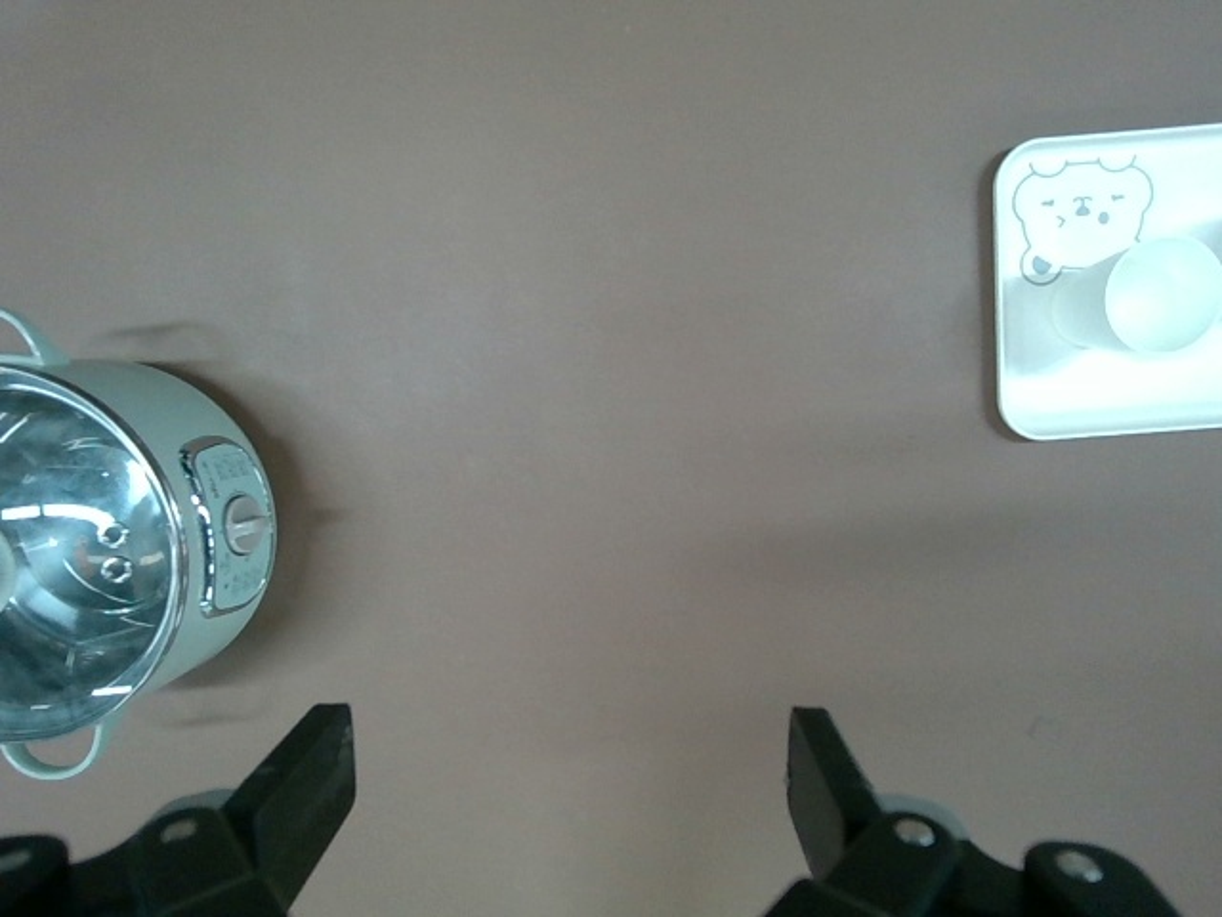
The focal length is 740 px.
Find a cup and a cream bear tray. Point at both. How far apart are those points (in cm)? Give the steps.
Cup: pixel (1148, 300), depth ~ 48.7 cm
Cream bear tray: pixel (1075, 199), depth ~ 54.7 cm
Gap in the image plane ~ 9.0 cm
Depth gap = 54.7 - 48.7 = 6.0 cm
Straight-line distance = sqrt(gap in the image plane**2 + depth gap**2) = sqrt(9.0**2 + 6.0**2) = 10.8 cm
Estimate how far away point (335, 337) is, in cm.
57.2
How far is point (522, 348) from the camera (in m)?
0.570
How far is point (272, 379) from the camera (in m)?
0.577
